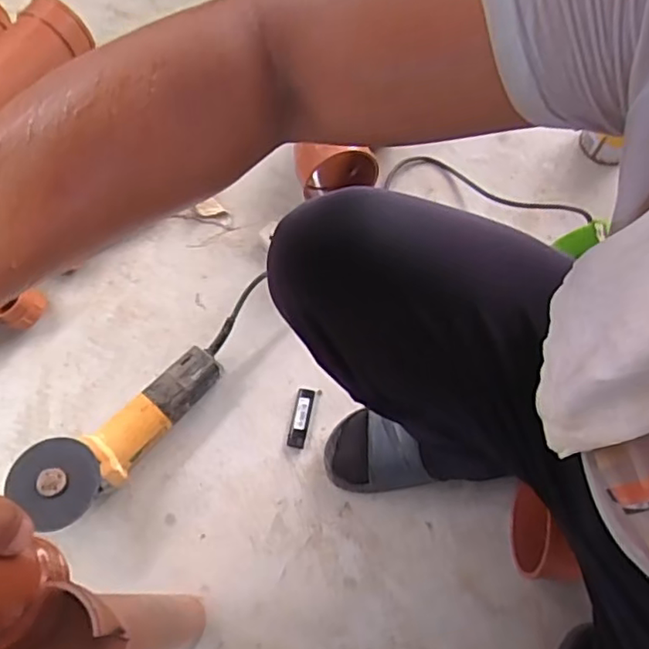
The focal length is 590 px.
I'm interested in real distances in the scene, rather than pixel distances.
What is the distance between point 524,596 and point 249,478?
343 mm

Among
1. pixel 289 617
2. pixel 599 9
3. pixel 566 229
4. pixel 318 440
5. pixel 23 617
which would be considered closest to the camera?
pixel 599 9

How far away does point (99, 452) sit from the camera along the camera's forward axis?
671 millimetres

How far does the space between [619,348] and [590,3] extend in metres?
0.148

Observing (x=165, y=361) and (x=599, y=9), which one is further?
(x=165, y=361)

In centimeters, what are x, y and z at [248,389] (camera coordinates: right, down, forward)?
(-10.0, 8.5, 77.2)

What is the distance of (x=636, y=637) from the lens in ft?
1.265

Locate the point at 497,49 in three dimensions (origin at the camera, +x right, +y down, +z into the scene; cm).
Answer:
(7.3, -11.6, 24.8)

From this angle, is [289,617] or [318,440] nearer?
[289,617]

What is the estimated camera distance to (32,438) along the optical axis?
743 millimetres

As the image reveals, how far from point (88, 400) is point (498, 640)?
56.8 centimetres

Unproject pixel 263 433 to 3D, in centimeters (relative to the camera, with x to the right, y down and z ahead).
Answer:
(-7.8, 13.9, 74.8)

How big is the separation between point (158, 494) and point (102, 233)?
521 millimetres

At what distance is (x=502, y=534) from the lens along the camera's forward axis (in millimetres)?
684

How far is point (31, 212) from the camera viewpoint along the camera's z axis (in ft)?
0.794

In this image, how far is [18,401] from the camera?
76.0 cm

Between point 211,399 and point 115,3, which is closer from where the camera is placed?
point 211,399

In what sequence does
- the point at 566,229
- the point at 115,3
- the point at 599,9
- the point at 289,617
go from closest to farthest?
the point at 599,9
the point at 289,617
the point at 566,229
the point at 115,3

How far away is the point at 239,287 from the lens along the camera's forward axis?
0.833m

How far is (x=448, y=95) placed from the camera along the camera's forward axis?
0.273 m

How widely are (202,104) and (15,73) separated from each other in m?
0.767

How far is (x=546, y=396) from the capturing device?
0.363 meters

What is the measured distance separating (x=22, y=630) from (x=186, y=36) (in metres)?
0.304
